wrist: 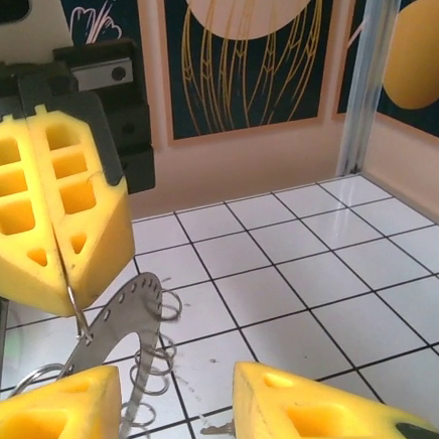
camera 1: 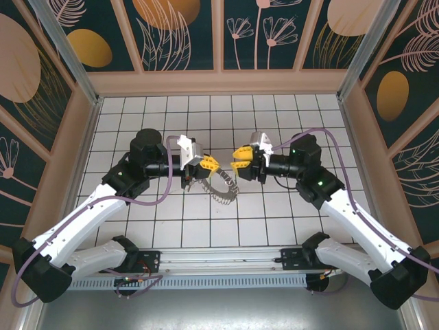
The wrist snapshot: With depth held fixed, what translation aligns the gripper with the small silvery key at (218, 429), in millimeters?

Right: 50 mm / down: 283 mm.

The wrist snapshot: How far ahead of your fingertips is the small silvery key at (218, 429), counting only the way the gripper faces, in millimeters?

207 mm.

